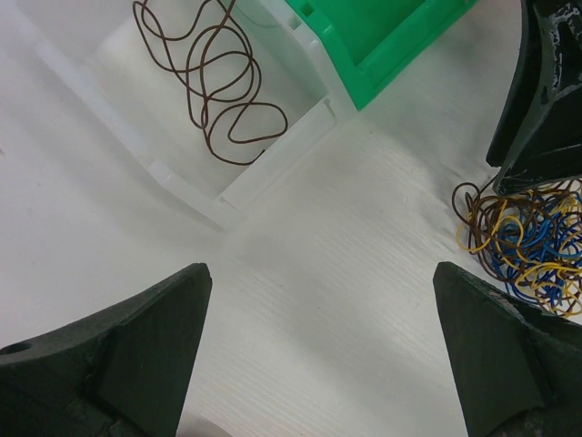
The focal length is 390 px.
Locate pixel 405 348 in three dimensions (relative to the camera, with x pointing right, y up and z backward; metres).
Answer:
(0.089, -0.101, -0.298)

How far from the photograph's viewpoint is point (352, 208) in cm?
29.7

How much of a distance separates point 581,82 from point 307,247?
0.197 meters

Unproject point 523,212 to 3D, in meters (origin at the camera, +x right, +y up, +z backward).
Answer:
(0.175, 0.005, -0.281)

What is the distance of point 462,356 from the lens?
113mm

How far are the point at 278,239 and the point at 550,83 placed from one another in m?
0.199

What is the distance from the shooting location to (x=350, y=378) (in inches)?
11.86

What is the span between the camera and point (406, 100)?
0.958 ft

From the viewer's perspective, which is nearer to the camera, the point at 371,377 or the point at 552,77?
the point at 552,77

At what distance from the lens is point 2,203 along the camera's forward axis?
31.2 cm

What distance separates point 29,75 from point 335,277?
273mm

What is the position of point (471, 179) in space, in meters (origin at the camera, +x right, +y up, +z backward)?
(0.139, 0.030, -0.291)

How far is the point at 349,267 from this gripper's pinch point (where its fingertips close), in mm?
155

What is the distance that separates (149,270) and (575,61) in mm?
295

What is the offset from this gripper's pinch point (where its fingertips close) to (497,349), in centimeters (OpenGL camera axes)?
(3.8, -1.2, 5.9)

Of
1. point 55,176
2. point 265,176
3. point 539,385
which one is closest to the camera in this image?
point 539,385

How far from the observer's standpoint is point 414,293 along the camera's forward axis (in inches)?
11.67

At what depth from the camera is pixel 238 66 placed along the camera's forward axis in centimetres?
29.5

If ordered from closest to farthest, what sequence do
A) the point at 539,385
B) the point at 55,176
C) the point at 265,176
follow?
the point at 539,385 → the point at 265,176 → the point at 55,176

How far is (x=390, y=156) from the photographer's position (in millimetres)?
294

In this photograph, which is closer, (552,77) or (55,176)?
(552,77)

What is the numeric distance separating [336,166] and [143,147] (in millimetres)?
136

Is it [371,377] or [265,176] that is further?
[371,377]

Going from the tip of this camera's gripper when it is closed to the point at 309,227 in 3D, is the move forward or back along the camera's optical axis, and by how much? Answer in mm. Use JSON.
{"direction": "forward", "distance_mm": 150}

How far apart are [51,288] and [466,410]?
0.307 m

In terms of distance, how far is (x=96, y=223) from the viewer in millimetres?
308

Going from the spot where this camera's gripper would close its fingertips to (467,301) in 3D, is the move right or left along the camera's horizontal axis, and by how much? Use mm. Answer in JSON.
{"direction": "right", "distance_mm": 39}
